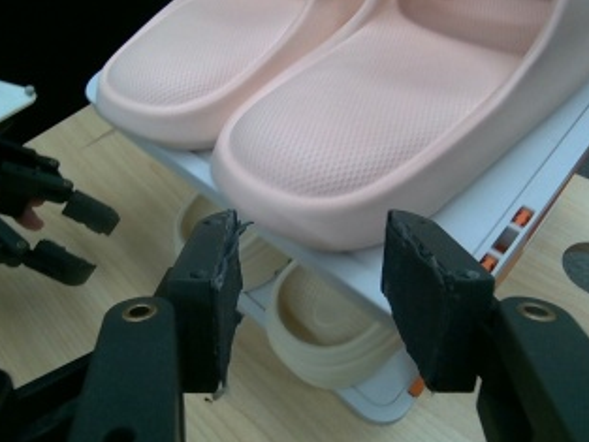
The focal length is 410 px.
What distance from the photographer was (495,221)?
15.3 centimetres

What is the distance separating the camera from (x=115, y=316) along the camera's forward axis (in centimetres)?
6.7

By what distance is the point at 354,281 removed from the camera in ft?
0.47

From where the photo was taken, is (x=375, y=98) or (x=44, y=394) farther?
(x=375, y=98)

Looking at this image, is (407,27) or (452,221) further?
(407,27)

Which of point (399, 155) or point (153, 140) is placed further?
point (153, 140)

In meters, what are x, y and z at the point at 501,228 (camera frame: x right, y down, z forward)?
(0.075, 0.003, 0.151)

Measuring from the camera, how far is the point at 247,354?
308 millimetres

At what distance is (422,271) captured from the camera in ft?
0.27

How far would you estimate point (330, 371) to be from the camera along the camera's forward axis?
0.25 m

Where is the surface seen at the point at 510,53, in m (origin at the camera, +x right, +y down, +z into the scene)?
(0.097, -0.075, 0.186)

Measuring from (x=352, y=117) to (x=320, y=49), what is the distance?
0.06 m

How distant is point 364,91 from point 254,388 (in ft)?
0.73

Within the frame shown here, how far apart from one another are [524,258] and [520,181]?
7.98 inches

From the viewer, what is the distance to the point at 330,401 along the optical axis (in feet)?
0.93

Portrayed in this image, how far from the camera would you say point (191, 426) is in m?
0.28

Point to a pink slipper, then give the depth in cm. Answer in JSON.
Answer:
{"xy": [371, 117], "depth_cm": 15.8}

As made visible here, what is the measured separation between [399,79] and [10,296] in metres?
0.38
